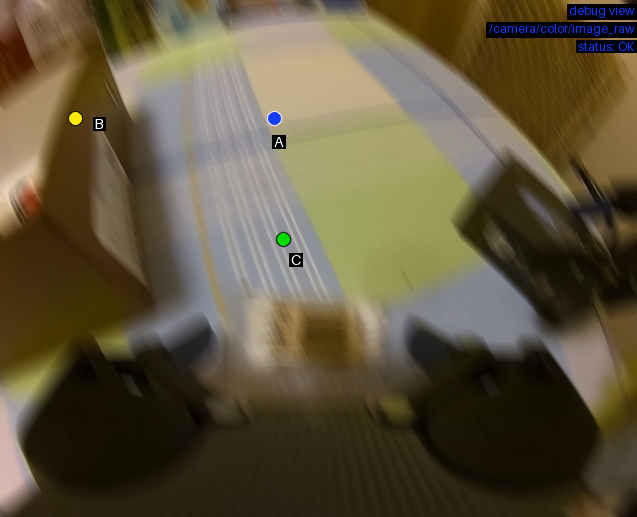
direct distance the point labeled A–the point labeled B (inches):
7.3
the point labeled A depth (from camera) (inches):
10.3
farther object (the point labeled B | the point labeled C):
point labeled C
